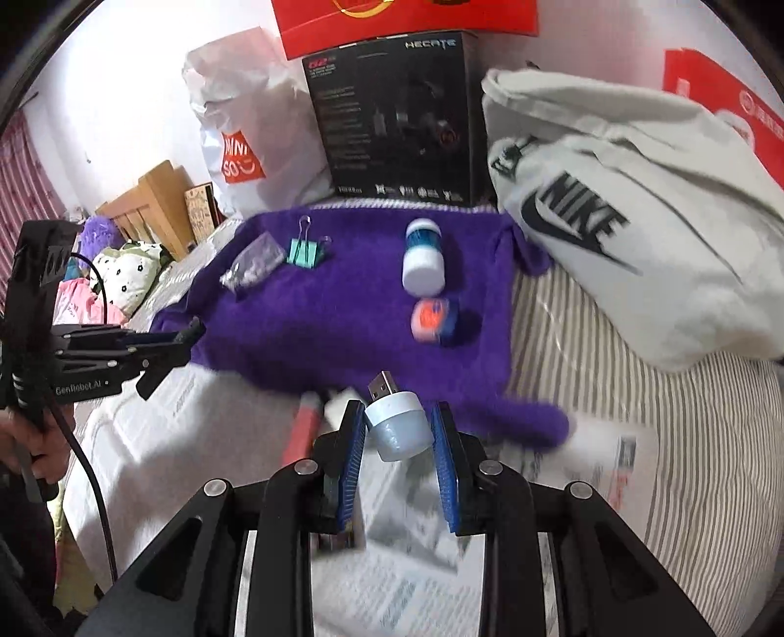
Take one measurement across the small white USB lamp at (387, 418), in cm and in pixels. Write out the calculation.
Physical size ~ 2.2 cm
Opposite edges: (369, 428), (420, 403)
Size in pixels = sqrt((420 - 369)**2 + (428 - 403)**2) = 57 px
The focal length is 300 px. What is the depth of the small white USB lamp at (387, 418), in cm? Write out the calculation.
Distance from the camera = focal length * physical size / size in pixels = 300 * 2.2 / 57 = 11.6 cm
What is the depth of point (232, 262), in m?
0.330
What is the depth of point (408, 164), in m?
0.344
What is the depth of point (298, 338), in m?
0.254
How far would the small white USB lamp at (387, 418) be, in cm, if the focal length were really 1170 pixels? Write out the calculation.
Distance from the camera = focal length * physical size / size in pixels = 1170 * 2.2 / 57 = 45.2 cm
